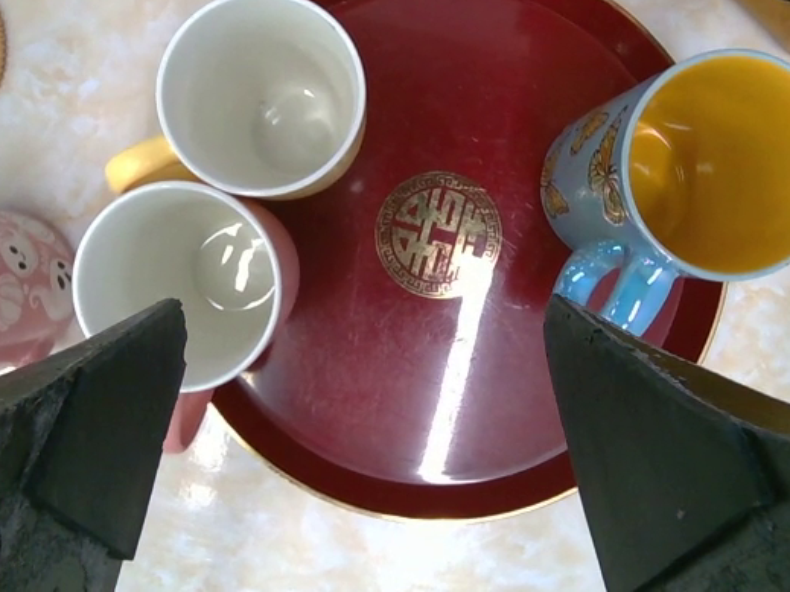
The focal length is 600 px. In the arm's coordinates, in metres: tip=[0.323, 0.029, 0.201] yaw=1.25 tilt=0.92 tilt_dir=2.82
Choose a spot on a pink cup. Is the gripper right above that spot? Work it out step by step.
Pink cup: pixel (197, 245)
Going straight down, the gripper lands at: (370, 283)
Gap right in the picture ≈ -0.090 m
Gap up in the picture ≈ 0.021 m
Picture right, in the arm's axes = (cos(yaw), sin(yaw)) = (cos(1.25), sin(1.25)) = (0.315, 0.949)
Picture up, in the arm's axes = (-sin(yaw), cos(yaw)) = (-0.949, 0.315)
Move = gap right × picture right + gap up × picture up = -0.090 × (0.315, 0.949) + 0.021 × (-0.949, 0.315) = (-0.048, -0.079) m
New position = tip + move = (0.323, 0.029) + (-0.048, -0.079) = (0.275, -0.050) m
Distance to move = √((-0.048)² + (-0.079)²) = 0.092 m
Lined up (within 0.02 m)? 0.092 ≥ 0.02, so no
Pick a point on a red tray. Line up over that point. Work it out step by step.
Red tray: pixel (401, 397)
Going straight down, the gripper lands at: (370, 283)
Gap right in the picture ≈ 0.017 m
Gap up in the picture ≈ -0.064 m
Picture right, in the arm's axes = (cos(yaw), sin(yaw)) = (cos(1.25), sin(1.25)) = (0.315, 0.949)
Picture up, in the arm's axes = (-sin(yaw), cos(yaw)) = (-0.949, 0.315)
Move = gap right × picture right + gap up × picture up = 0.017 × (0.315, 0.949) + (-0.064) × (-0.949, 0.315) = (0.066, -0.004) m
New position = tip + move = (0.323, 0.029) + (0.066, -0.004) = (0.389, 0.025) m
Distance to move = √(0.066² + (-0.004)²) = 0.066 m
Lined up before moving (within 0.02 m)? 0.066 ≥ 0.02, so no
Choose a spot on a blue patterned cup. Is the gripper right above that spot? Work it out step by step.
Blue patterned cup: pixel (705, 174)
Going straight down, the gripper lands at: (370, 283)
Gap right in the picture ≈ 0.169 m
Gap up in the picture ≈ 0.057 m
Picture right, in the arm's axes = (cos(yaw), sin(yaw)) = (cos(1.25), sin(1.25)) = (0.315, 0.949)
Picture up, in the arm's axes = (-sin(yaw), cos(yaw)) = (-0.949, 0.315)
Move = gap right × picture right + gap up × picture up = 0.169 × (0.315, 0.949) + 0.057 × (-0.949, 0.315) = (-0.001, 0.178) m
New position = tip + move = (0.323, 0.029) + (-0.001, 0.178) = (0.322, 0.207) m
Distance to move = √((-0.001)² + 0.178²) = 0.178 m
Lined up (within 0.02 m)? 0.178 ≥ 0.02, so no
